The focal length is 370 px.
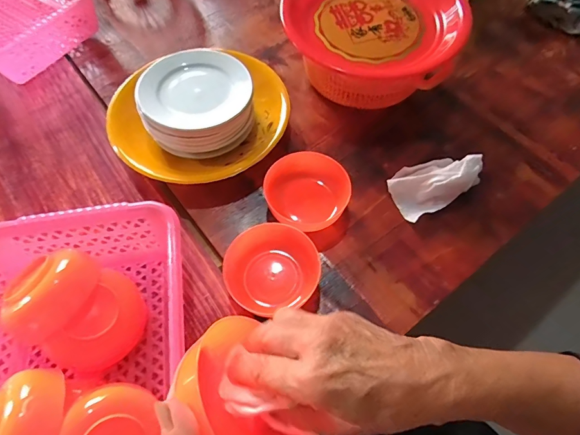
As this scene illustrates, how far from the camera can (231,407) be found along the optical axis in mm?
251

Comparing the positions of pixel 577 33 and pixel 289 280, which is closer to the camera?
pixel 289 280

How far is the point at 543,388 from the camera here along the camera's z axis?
0.24m

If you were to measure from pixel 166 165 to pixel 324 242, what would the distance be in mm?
233

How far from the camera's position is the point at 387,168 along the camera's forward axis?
51.2 centimetres

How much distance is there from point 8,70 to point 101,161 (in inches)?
9.16

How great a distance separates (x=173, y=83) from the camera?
1.579 ft

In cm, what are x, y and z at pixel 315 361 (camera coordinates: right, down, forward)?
(1.5, 8.3, 21.6)

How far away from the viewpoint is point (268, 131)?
519 millimetres

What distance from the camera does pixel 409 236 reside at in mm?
465

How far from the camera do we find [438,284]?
0.44m

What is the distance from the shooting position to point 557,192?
493 millimetres

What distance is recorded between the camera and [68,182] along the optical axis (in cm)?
50.5

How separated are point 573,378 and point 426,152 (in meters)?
0.33

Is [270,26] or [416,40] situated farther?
[270,26]

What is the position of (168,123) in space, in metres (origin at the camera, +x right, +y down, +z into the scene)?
(-0.151, -0.117, 0.466)

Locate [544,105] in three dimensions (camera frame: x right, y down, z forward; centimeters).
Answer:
(38.1, -16.8, 55.9)

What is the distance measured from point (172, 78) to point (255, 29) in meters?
0.26

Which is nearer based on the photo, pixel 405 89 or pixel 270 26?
pixel 405 89

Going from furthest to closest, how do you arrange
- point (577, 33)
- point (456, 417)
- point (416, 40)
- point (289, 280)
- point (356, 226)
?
point (577, 33)
point (416, 40)
point (356, 226)
point (289, 280)
point (456, 417)

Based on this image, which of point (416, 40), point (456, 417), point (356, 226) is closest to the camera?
point (456, 417)

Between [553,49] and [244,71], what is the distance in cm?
52.4

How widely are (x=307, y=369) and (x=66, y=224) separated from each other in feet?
1.05
